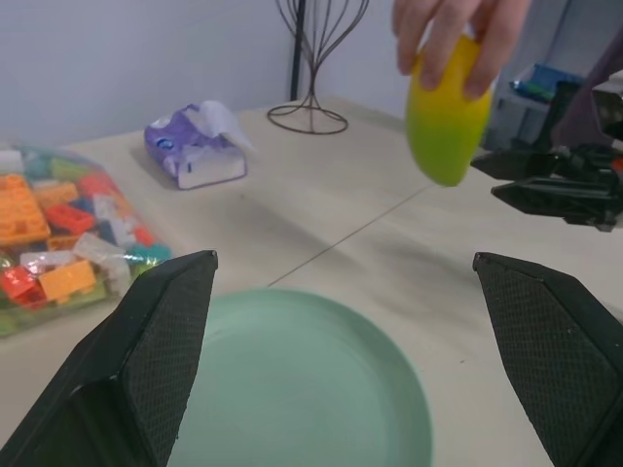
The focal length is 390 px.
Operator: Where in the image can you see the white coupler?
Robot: I don't see any white coupler in this image.
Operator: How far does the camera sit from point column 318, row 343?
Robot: 29 cm from the camera.
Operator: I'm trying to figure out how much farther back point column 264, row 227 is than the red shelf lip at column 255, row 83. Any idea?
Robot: I'd need a view that shows the red shelf lip, and this one doesn't.
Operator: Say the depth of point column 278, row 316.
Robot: It's 30 cm away.
